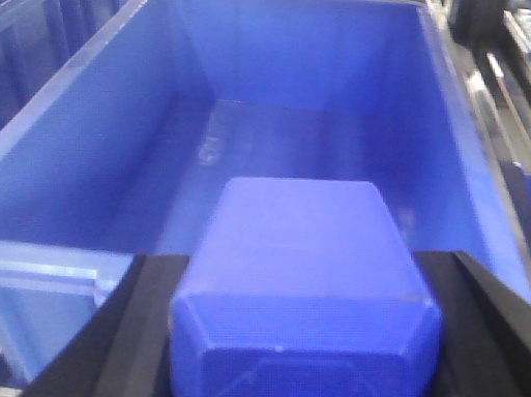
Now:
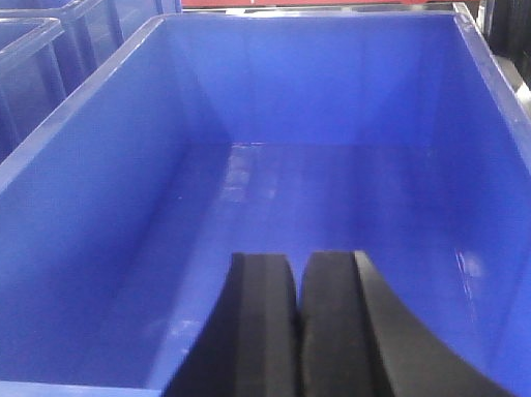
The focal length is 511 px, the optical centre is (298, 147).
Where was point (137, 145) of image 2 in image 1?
[136, 93]
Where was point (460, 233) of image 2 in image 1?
[403, 190]
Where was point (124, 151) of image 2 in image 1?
[126, 97]
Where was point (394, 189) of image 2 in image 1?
[354, 152]
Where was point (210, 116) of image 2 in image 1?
[198, 73]
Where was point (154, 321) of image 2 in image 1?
[146, 240]
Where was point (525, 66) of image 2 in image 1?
[480, 55]
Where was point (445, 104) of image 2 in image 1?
[404, 83]
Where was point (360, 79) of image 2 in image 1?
[334, 53]
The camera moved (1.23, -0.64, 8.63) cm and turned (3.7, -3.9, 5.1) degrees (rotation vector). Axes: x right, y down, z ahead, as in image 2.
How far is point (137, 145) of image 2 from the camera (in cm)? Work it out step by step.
Match in image 1: (136, 93)
Lens distortion: small
With the camera's turn undone = (136, 93) rotated by (-3.7, 3.9, -5.1) degrees = (171, 140)
Disparity in x = 171 − 137 = 34 px
Pixels from centre = 171 − 298 = -127 px
Depth = (focal length × move right − pixels from centre × move ahead) / disparity = (511 × 1.23 − (-127) × 8.63) / 34 = (628.53 − (-1096.01)) / 34 = 1724.54 / 34 = 50.7 cm
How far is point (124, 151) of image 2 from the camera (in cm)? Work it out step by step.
Match in image 1: (126, 97)
Lens distortion: small
With the camera's turn undone = (126, 97) rotated by (-3.7, 3.9, -5.1) degrees = (162, 144)
Disparity in x = 162 − 124 = 38 px
Pixels from centre = 162 − 298 = -136 px
Depth = (focal length × move right − pixels from centre × move ahead) / disparity = (511 × 1.23 − (-136) × 8.63) / 38 = (628.53 − (-1173.68)) / 38 = 1802.21 / 38 = 47.4 cm
